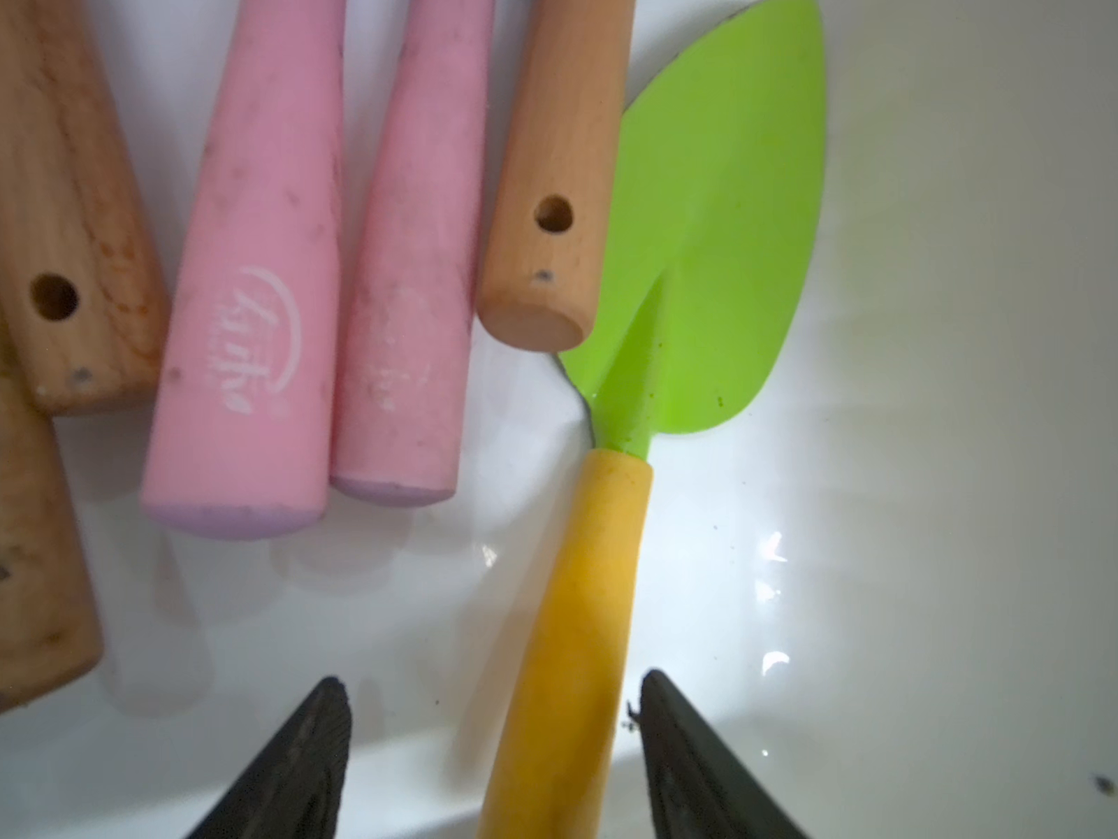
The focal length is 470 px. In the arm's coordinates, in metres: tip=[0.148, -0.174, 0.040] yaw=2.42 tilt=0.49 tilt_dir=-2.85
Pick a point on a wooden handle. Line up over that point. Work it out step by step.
Wooden handle: at (553, 183)
Where the gripper would land: (466, 631)
Error right in the picture ≈ 0.009 m
Error up in the picture ≈ 0.092 m
Picture right, in the arm's axes = (cos(yaw), sin(yaw)) = (cos(2.42), sin(2.42)) = (-0.751, 0.661)
Picture up, in the arm's axes = (-sin(yaw), cos(yaw)) = (-0.661, -0.751)
Move = error right · picture right + error up · picture up = 0.009 · (-0.751, 0.661) + 0.092 · (-0.661, -0.751) = (-0.068, -0.063) m
Goal = tip + move = (0.148, -0.174) + (-0.068, -0.063) = (0.080, -0.237) m
Length of the move = √((-0.068)² + (-0.063)²) = 0.093 m
Lined up already (within 0.02 m)? 0.093 ≥ 0.02, so no
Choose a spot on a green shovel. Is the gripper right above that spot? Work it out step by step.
Green shovel: at (654, 379)
Where the gripper would land: (466, 631)
Error right in the picture ≈ 0.046 m
Error up in the picture ≈ 0.061 m
Picture right, in the arm's axes = (cos(yaw), sin(yaw)) = (cos(2.42), sin(2.42)) = (-0.751, 0.661)
Picture up, in the arm's axes = (-sin(yaw), cos(yaw)) = (-0.661, -0.751)
Move = error right · picture right + error up · picture up = 0.046 · (-0.751, 0.661) + 0.061 · (-0.661, -0.751) = (-0.075, -0.015) m
Goal = tip + move = (0.148, -0.174) + (-0.075, -0.015) = (0.073, -0.189) m
Length of the move = √((-0.075)² + (-0.015)²) = 0.076 m
Lined up (within 0.02 m)? 0.076 ≥ 0.02, so no
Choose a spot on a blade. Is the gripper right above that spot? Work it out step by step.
Blade: at (720, 218)
Where the gripper would land: (466, 631)
Error right in the picture ≈ 0.064 m
Error up in the picture ≈ 0.099 m
Picture right, in the arm's axes = (cos(yaw), sin(yaw)) = (cos(2.42), sin(2.42)) = (-0.751, 0.661)
Picture up, in the arm's axes = (-sin(yaw), cos(yaw)) = (-0.661, -0.751)
Move = error right · picture right + error up · picture up = 0.064 · (-0.751, 0.661) + 0.099 · (-0.661, -0.751) = (-0.114, -0.032) m
Goal = tip + move = (0.148, -0.174) + (-0.114, -0.032) = (0.034, -0.206) m
Length of the move = √((-0.114)² + (-0.032)²) = 0.118 m
Lined up (within 0.02 m)? 0.118 ≥ 0.02, so no
